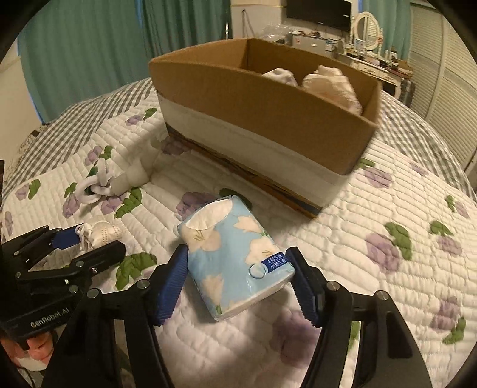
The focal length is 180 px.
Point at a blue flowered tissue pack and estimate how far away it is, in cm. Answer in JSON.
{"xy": [235, 253], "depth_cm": 9.8}
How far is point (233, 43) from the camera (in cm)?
19.8
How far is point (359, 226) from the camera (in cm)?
14.4
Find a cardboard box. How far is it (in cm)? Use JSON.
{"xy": [268, 98], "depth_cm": 9.8}
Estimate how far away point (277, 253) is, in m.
0.10
